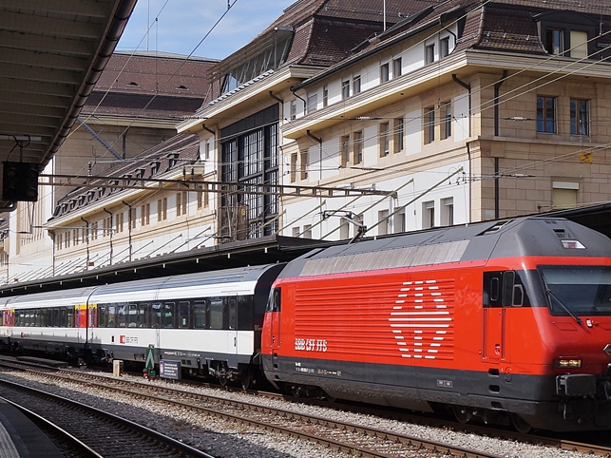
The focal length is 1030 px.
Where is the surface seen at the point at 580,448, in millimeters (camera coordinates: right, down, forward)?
(3874, 3094, 14204)

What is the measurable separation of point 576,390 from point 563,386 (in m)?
0.19

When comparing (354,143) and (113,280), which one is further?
(113,280)

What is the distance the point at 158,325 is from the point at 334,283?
12944mm

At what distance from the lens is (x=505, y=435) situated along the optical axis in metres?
15.6

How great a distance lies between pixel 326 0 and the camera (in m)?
45.8

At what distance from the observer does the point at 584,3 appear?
37841 millimetres

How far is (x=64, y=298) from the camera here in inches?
1721

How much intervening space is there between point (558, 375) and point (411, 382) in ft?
12.8

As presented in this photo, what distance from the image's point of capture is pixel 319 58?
1754 inches

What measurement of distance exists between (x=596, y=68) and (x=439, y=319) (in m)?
21.7

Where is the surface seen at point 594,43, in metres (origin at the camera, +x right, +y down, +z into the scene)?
(10.14, -6.53, 35.67)

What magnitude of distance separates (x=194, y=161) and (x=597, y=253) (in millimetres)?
40909

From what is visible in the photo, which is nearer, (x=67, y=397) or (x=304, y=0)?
(x=67, y=397)

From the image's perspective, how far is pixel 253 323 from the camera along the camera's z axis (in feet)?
82.1

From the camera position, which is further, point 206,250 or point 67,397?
point 206,250

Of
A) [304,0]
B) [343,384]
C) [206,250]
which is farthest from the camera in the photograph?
[304,0]

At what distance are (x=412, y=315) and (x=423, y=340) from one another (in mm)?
575

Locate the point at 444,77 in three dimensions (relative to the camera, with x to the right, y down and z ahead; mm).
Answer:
(4761, -5196, 35185)

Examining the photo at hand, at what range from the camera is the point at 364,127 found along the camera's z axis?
4093cm

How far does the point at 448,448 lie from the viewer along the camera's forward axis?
14.0m

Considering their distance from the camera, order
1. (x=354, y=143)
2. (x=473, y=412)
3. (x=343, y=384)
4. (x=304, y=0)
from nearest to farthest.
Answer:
1. (x=473, y=412)
2. (x=343, y=384)
3. (x=354, y=143)
4. (x=304, y=0)

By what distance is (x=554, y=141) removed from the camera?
1393 inches
